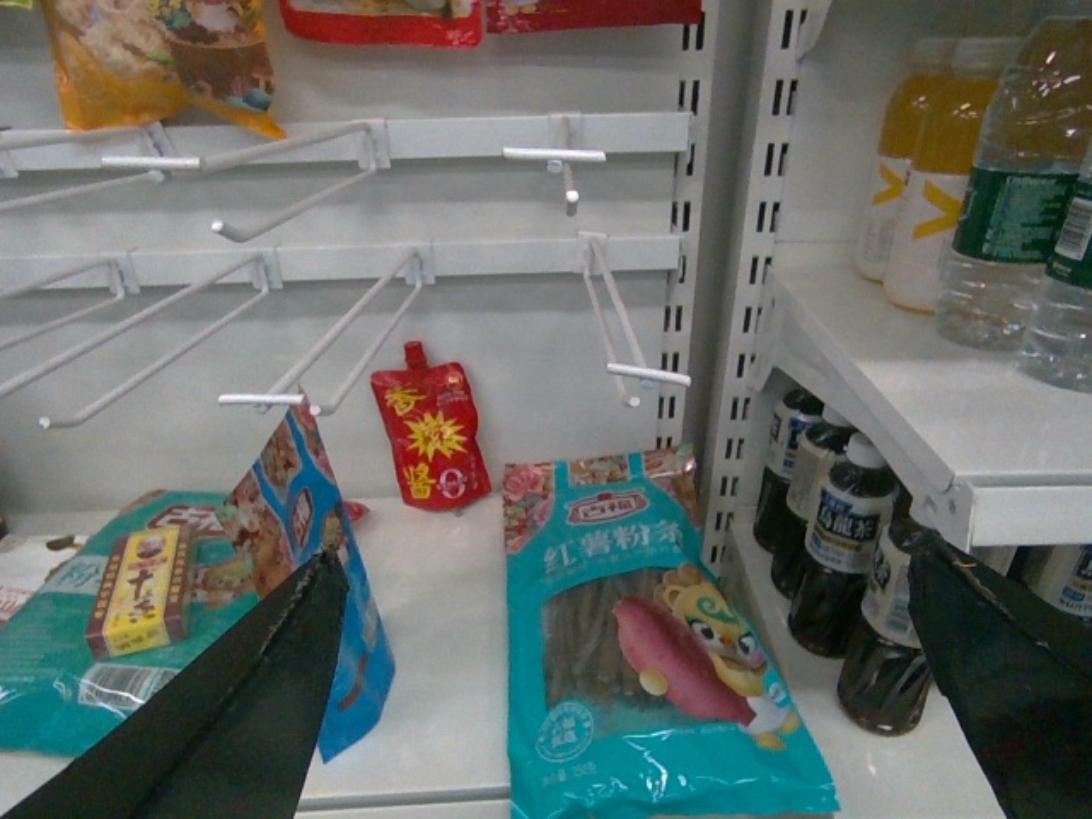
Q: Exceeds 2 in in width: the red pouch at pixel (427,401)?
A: Yes
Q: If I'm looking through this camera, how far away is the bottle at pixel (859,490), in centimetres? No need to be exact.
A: 54 cm
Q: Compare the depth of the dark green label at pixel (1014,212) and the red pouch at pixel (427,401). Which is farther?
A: The red pouch
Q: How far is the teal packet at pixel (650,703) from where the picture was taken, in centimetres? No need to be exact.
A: 46 cm
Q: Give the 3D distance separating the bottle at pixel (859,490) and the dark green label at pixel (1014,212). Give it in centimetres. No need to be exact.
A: 22 cm
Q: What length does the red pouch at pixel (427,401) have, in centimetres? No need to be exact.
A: 18 cm
